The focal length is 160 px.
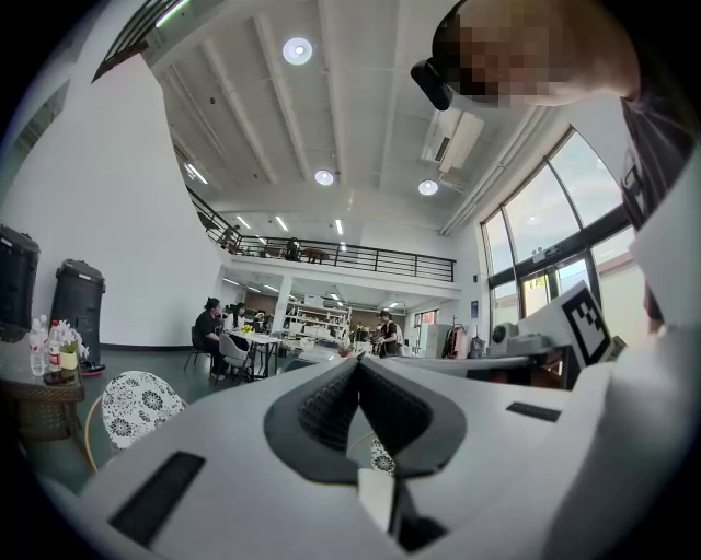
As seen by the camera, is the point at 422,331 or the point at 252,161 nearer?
the point at 252,161

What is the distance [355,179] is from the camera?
545.2 cm

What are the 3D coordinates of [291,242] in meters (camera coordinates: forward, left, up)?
(5.562, 2.103, 1.280)

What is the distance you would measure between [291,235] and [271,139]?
17.614 feet

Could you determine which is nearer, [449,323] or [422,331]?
[449,323]

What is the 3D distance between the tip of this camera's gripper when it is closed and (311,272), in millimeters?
4905

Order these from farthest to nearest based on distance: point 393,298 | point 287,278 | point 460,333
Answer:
point 393,298 → point 287,278 → point 460,333

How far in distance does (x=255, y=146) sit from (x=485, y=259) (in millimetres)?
7673

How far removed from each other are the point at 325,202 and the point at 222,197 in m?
4.977

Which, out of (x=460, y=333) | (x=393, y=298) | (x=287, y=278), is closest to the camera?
(x=460, y=333)

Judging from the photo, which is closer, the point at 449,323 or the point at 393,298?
the point at 449,323

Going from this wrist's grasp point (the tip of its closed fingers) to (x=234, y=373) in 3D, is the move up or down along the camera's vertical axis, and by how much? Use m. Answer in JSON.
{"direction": "down", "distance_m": 1.466}

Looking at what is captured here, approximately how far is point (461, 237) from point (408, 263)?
1950 mm

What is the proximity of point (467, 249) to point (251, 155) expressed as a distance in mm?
7745

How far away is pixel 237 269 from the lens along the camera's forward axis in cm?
502.5

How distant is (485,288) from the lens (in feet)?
11.485

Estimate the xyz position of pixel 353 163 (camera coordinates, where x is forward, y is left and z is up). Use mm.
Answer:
(4803, -56, 3805)

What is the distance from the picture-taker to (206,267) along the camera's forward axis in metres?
2.797

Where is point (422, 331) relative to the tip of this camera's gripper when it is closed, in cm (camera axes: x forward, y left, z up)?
(701.2, -327.3, -244.4)

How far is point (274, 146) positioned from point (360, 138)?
2.837 metres

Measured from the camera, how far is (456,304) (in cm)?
450.8

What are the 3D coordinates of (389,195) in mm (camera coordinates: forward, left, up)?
(5668, -1404, 3099)

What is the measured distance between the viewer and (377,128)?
11.587ft

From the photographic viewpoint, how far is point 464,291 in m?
4.177

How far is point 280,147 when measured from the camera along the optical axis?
4.324 metres

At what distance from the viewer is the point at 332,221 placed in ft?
23.474

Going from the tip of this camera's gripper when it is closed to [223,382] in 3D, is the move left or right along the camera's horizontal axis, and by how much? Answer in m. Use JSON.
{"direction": "left", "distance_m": 1.856}
